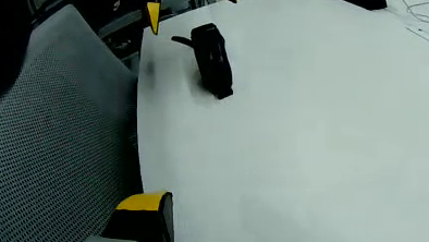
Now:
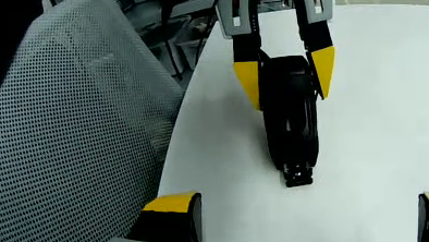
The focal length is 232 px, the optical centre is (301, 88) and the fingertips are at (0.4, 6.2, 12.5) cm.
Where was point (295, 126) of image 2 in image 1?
[215, 56]
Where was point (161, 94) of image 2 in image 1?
[122, 81]
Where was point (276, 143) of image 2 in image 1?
[205, 70]
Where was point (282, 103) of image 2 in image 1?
[205, 45]
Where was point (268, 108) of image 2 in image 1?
[197, 51]
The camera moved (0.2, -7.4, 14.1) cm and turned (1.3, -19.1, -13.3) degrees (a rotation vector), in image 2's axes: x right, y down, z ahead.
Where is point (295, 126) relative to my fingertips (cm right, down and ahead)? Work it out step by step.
Same point in image 1: (215, 56)
Lens distortion: too large to triangulate
Depth by eye ≈ 17.9 cm
Right of the camera = (x - centre x) * depth / focal length = (295 - 301) * 17.9 / 232 = -0.5 cm
Down from the camera = (y - centre y) * depth / focal length = (126 - 88) * 17.9 / 232 = 2.9 cm
From the fingertips = (right, down, depth) - fingertips = (-0.5, 2.9, 17.9) - (0.4, 6.2, 12.5) = (-0.9, -3.3, 5.4) cm
Is that point where the fingertips would close? no
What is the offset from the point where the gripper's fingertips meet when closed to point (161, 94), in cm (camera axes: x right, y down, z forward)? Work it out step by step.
Same point in image 1: (122, 81)
Lens distortion: too large to triangulate
Depth by eye ≈ 26.7 cm
Right of the camera ≈ -18.6 cm
Down from the camera ≈ 0.8 cm
From the fingertips = (right, down, depth) - fingertips = (-18.6, 0.8, 26.7) - (0.4, 6.2, 12.5) = (-19.0, -5.4, 14.2) cm
Is that point where the fingertips would close? no
